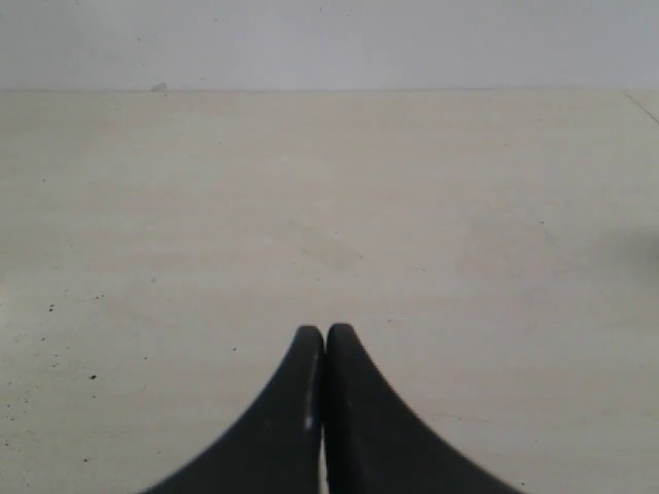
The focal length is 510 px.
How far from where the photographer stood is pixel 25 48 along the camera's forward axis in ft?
2.146

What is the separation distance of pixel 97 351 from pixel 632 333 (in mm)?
367

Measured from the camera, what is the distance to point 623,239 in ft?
1.443

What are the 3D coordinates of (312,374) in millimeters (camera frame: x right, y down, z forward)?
(-3, 27, 92)

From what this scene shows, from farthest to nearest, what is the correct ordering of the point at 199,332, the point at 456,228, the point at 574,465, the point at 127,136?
the point at 127,136 > the point at 456,228 > the point at 199,332 > the point at 574,465

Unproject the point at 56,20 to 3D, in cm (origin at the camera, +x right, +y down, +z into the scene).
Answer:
(-33.4, -25.3, 63.0)

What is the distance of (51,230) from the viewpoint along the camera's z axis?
452 millimetres

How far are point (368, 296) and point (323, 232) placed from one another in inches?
3.42

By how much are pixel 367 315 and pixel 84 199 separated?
30.2 centimetres

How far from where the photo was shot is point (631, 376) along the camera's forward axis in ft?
1.077

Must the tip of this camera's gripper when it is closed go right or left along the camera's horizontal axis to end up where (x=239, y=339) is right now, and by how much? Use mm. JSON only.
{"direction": "left", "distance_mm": 61}

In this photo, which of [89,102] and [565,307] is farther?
[89,102]

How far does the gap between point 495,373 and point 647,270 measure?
17.7 cm

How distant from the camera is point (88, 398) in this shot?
12.48 inches

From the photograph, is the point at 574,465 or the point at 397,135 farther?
the point at 397,135

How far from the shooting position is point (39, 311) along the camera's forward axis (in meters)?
0.376

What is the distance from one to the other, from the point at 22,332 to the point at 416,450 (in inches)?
14.61

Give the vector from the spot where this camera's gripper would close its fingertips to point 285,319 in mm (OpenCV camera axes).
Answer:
(-30, 36, 247)

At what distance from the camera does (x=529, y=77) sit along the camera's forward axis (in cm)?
67.9

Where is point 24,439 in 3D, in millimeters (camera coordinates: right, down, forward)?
(-176, 124, 296)

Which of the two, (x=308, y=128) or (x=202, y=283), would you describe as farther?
(x=308, y=128)

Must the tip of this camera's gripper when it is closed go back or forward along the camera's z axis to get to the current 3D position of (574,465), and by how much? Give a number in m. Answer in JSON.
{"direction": "forward", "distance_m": 0.162}

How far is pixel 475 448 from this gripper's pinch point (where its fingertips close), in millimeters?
211

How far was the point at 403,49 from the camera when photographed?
650 millimetres

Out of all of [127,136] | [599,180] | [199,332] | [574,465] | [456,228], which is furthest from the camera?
[127,136]

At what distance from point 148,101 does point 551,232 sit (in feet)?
1.688

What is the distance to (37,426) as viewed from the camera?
0.994ft
